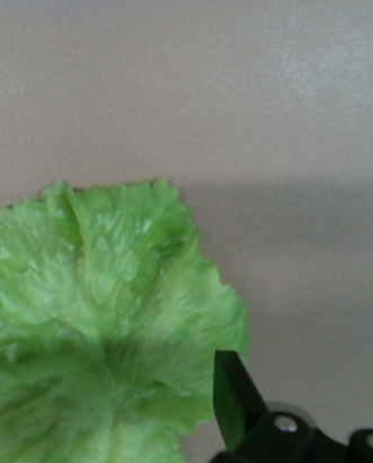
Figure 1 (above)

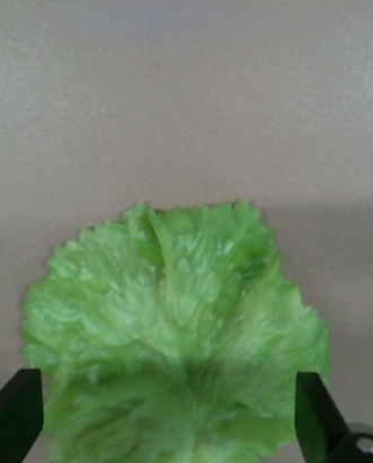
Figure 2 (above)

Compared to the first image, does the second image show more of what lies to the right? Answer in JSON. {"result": "no"}
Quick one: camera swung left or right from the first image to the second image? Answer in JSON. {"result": "left"}
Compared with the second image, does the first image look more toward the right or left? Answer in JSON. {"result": "right"}
